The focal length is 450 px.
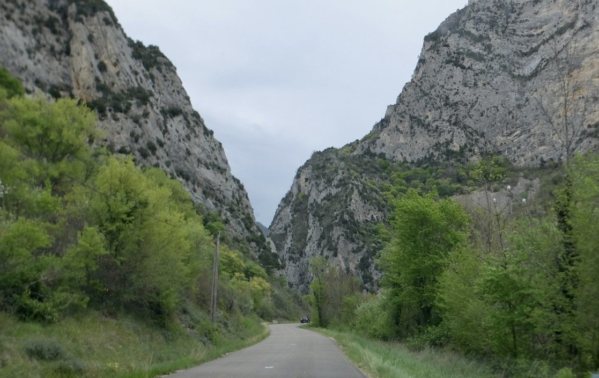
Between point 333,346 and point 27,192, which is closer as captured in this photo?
point 27,192

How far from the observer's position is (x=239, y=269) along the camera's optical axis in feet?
217

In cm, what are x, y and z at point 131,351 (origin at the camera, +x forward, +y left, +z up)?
(1733, 646, -625)

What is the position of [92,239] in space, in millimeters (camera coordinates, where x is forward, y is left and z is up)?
(18844, 8642, -2093)

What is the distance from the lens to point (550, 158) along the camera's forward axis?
252 ft

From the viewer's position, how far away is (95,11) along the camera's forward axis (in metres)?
64.8

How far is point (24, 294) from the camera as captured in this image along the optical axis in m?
16.3

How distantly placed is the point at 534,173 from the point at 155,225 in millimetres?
69330

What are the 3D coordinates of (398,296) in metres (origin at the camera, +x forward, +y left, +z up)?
(29.05, -6.38, -6.89)

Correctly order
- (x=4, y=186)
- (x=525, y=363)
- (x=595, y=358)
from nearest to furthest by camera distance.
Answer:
(x=595, y=358)
(x=525, y=363)
(x=4, y=186)

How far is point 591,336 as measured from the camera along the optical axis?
11969mm

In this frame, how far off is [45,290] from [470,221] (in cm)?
2321

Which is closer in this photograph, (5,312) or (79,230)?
(5,312)

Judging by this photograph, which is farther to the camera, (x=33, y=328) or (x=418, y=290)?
(x=418, y=290)

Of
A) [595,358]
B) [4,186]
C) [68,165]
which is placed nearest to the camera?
[595,358]

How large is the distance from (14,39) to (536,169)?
77.1m

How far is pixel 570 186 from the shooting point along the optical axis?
13328 mm

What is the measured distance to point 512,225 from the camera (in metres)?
17.8

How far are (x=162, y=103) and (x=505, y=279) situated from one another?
73472mm

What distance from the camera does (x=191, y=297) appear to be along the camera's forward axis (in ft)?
110

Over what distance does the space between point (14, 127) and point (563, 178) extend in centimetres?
2709

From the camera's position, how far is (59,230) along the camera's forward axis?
20.7 m

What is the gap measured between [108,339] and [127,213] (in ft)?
20.1
